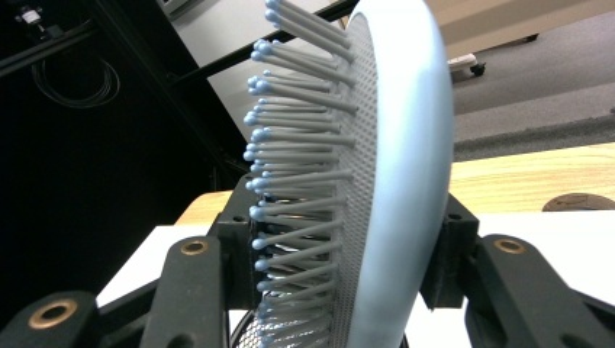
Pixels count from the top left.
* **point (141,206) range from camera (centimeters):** 132.8
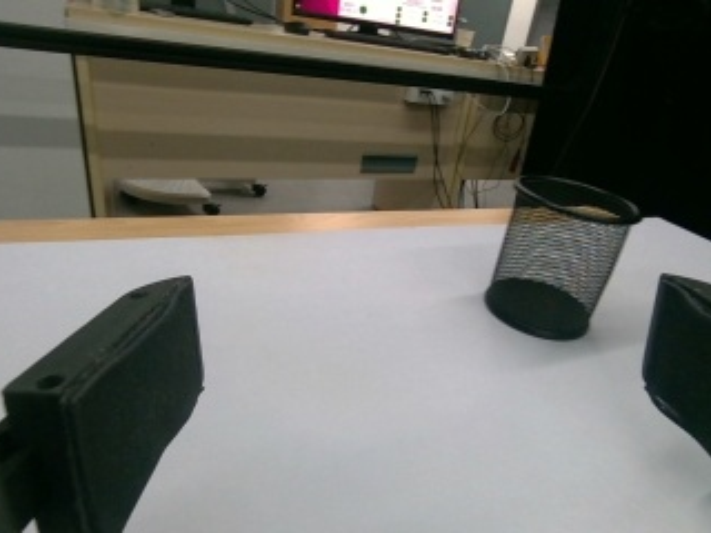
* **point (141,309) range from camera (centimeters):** 8.0
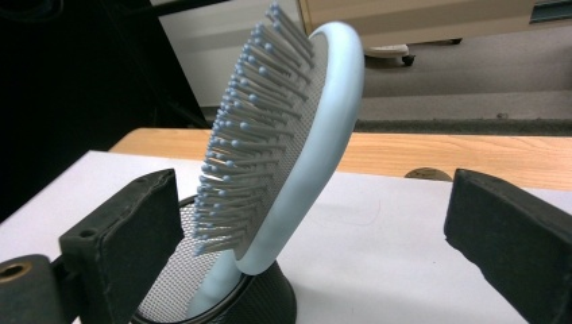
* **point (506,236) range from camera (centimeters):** 7.1
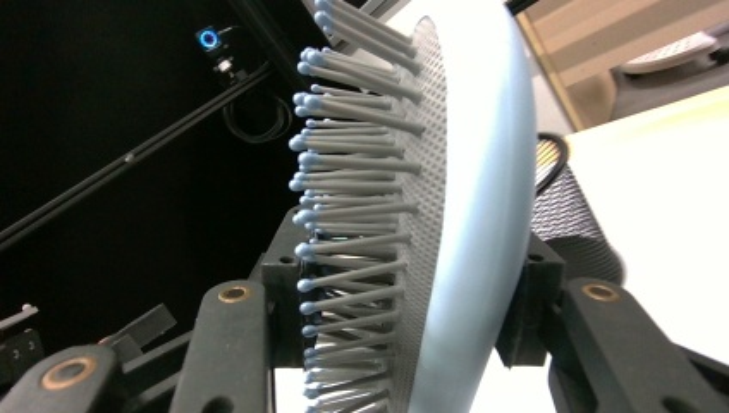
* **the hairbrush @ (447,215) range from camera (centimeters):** 6.2
